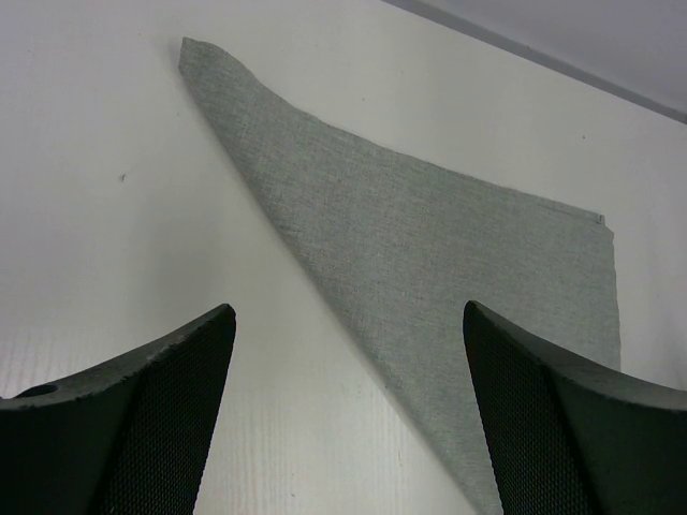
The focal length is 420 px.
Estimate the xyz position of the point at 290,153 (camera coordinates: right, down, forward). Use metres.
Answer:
(-0.044, -0.078, 0.312)

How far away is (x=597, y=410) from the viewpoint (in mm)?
68

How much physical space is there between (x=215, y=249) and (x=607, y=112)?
0.526 metres

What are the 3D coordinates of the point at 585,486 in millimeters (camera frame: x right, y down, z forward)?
(41, 39, 72)

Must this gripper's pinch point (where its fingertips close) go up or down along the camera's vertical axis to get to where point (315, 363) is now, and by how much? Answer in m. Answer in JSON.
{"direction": "down", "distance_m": 0.054}

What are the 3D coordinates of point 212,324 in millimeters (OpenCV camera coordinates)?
(-41, 19, 126)

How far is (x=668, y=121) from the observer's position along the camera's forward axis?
61.3 cm

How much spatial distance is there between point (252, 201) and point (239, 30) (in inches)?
5.25

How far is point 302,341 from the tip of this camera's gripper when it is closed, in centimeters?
15.3

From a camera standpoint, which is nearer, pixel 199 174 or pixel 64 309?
pixel 64 309

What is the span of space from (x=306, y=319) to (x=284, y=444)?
3.30 inches

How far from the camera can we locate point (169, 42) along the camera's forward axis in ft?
0.941

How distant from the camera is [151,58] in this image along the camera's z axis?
27.9 centimetres

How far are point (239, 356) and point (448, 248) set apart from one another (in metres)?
0.198

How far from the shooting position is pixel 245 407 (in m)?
0.268

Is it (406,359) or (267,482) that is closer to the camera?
(267,482)

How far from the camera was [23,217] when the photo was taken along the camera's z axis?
0.231 metres

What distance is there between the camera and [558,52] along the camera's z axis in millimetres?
484

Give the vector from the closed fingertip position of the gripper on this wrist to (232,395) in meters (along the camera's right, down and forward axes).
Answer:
(-0.073, 0.067, 0.117)

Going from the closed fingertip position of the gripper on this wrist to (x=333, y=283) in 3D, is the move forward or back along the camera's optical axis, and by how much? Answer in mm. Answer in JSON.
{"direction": "forward", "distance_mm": 161}

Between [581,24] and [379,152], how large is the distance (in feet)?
0.934

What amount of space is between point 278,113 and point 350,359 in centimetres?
19.1

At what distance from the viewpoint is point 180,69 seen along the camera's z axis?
286 mm

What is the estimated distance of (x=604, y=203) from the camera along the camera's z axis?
497 mm

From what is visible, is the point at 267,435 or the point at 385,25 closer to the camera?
the point at 267,435

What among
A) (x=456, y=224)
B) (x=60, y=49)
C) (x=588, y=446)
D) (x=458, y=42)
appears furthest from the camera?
(x=458, y=42)

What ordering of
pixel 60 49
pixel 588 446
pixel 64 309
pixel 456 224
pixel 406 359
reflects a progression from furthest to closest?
pixel 456 224
pixel 406 359
pixel 60 49
pixel 64 309
pixel 588 446
